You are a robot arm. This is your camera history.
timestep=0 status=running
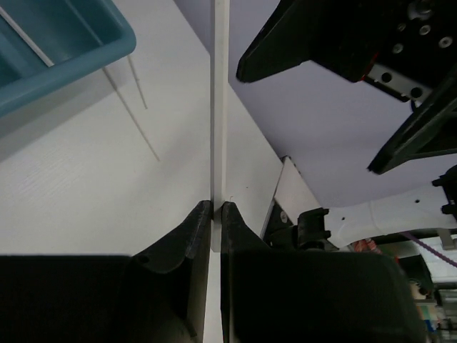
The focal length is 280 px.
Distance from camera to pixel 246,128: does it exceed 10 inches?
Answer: Yes
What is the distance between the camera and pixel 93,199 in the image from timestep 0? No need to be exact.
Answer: ~14 inches
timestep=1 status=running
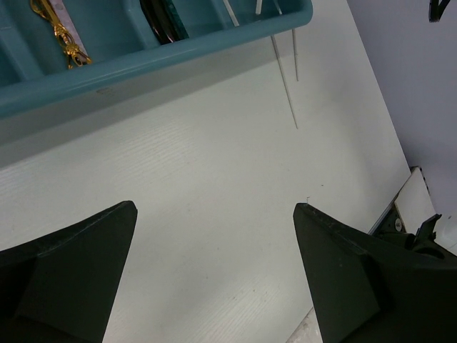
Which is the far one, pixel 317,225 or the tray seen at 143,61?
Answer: The tray seen at 143,61
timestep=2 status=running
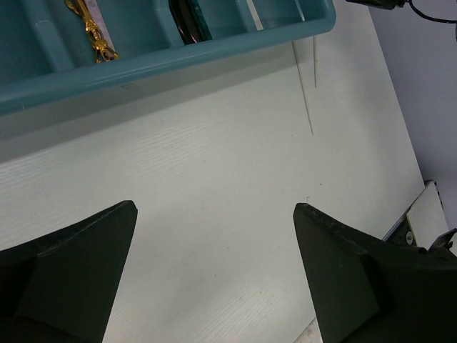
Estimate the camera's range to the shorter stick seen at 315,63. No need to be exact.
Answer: ~20 inches
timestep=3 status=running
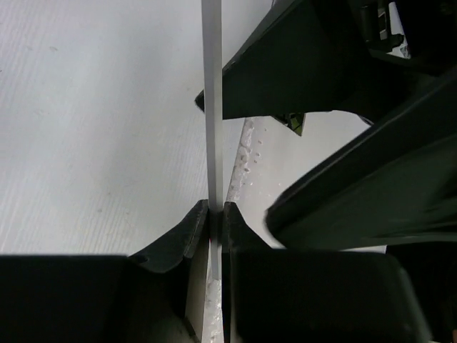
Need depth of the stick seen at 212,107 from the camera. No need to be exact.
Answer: ~4 inches
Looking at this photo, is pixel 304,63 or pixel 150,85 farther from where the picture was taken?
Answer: Pixel 150,85
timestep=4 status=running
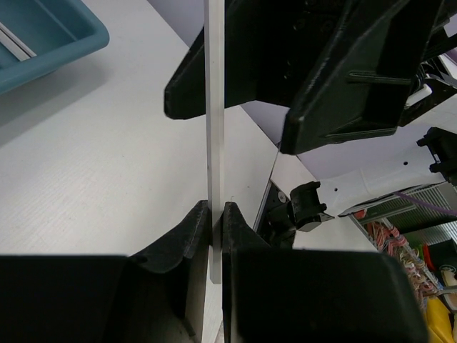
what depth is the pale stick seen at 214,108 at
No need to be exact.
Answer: ~4 inches
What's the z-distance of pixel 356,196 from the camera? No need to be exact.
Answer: ~19 inches
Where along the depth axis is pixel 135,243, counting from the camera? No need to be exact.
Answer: ~16 inches
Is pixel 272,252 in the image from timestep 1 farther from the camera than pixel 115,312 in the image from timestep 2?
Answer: Yes
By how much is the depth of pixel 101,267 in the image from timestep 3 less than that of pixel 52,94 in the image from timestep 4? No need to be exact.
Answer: 15 inches
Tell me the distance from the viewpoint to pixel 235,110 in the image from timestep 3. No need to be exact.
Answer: ~5 inches
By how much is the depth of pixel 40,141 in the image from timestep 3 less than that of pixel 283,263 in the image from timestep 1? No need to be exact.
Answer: 9 inches
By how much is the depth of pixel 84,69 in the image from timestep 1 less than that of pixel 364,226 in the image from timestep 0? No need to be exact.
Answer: 10 inches
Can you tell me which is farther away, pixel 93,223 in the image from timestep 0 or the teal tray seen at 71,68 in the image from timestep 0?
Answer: Pixel 93,223 in the image from timestep 0
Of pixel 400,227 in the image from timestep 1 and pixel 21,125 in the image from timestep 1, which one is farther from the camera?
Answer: Pixel 400,227 in the image from timestep 1
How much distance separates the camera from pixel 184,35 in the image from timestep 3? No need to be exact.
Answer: ~12 inches
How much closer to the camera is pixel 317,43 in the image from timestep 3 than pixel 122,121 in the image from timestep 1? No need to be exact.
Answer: 8 inches
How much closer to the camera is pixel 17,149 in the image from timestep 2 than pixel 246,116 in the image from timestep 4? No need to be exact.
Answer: 20 inches
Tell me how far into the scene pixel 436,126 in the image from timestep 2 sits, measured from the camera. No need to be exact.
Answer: ~27 inches
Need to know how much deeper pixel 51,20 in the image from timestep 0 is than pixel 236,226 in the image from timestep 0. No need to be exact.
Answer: ~10 inches
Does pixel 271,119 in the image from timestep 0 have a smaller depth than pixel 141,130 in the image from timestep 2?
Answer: No
